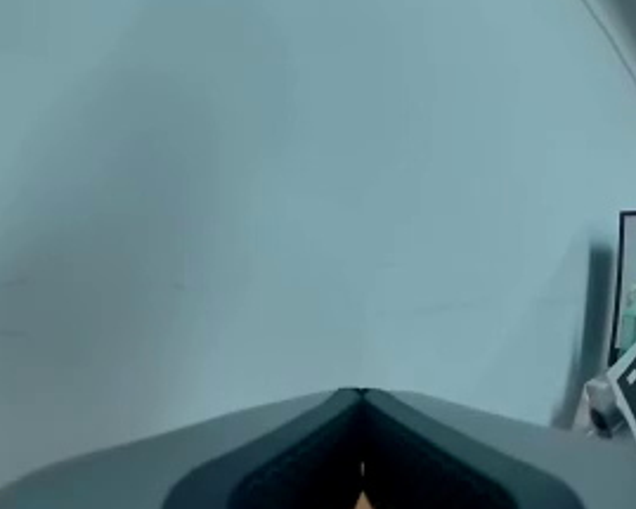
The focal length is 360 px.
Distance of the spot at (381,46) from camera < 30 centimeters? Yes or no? no
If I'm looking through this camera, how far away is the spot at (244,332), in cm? 42.8 centimeters
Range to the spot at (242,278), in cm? 42.3 centimeters
